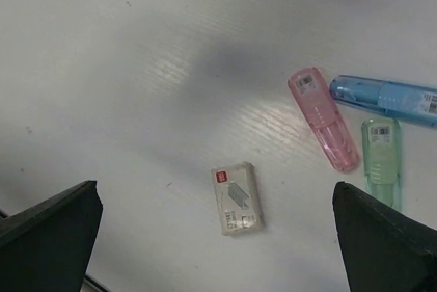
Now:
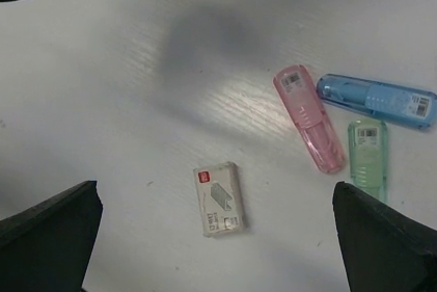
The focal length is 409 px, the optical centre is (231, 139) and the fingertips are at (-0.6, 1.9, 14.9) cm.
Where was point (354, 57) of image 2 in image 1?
[366, 59]
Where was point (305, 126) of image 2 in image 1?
[319, 126]
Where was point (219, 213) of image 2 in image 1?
[237, 212]
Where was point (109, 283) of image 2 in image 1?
[129, 282]
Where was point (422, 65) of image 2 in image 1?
[434, 65]
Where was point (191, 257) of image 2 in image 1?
[210, 255]
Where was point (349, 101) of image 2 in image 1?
[362, 101]
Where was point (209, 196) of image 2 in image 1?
[226, 196]
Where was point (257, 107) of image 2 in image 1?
[272, 108]
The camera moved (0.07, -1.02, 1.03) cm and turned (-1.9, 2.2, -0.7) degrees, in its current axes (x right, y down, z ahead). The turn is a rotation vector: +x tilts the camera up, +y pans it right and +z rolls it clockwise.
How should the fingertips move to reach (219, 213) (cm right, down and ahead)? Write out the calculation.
Match in image 1: (237, 212)
Lens distortion: small
Corrected for the turn = (237, 212) rotated by (1.9, -2.2, 0.7) degrees = (220, 198)
Parallax in y = 198 - 213 = -15 px
Pixels from centre = 198 - 139 = 59 px
Depth = (focal length · move down - pixels from centre · move ahead) / parallax = (409 · (-1.02) - 59 · 1.03) / (-15) = (-417.18 - 60.77) / (-15) = -477.95 / (-15) = 31.9 cm
Right of the camera = (x - centre x) · depth / focal length = (219 - 231) · 31.9 / 409 = -0.9 cm
Down from the camera = (y - centre y) · depth / focal length = (213 - 139) · 31.9 / 409 = 5.8 cm
From the fingertips = (right, down, depth) - fingertips = (-0.9, 5.8, 31.9) - (-0.6, 1.9, 14.9) = (-0.3, 3.9, 17.0) cm
Between the fingers? no
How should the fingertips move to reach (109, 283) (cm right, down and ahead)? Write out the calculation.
Match in image 1: (129, 282)
Lens distortion: small
Corrected for the turn = (129, 282) rotated by (1.9, -2.2, 0.7) degrees = (112, 267)
Parallax in y = 267 - 283 = -16 px
Pixels from centre = 267 - 139 = 128 px
Depth = (focal length · move down - pixels from centre · move ahead) / parallax = (409 · (-1.02) - 128 · 1.03) / (-16) = (-417.18 - 131.84) / (-16) = -549.02 / (-16) = 34.3 cm
Right of the camera = (x - centre x) · depth / focal length = (109 - 231) · 34.3 / 409 = -10.2 cm
Down from the camera = (y - centre y) · depth / focal length = (283 - 139) · 34.3 / 409 = 12.1 cm
From the fingertips = (right, down, depth) - fingertips = (-10.2, 12.1, 34.3) - (-0.6, 1.9, 14.9) = (-9.6, 10.2, 19.4) cm
Between the fingers? no
